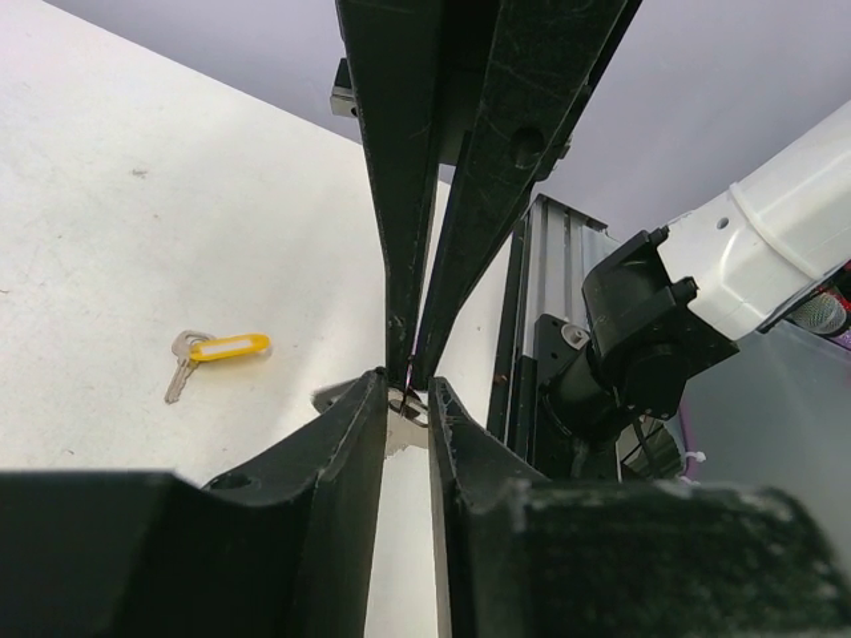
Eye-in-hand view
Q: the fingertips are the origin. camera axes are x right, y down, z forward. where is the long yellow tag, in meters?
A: (-0.107, -0.005, 0.177)
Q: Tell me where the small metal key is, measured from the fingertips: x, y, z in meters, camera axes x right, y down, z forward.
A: (-0.144, -0.009, 0.181)
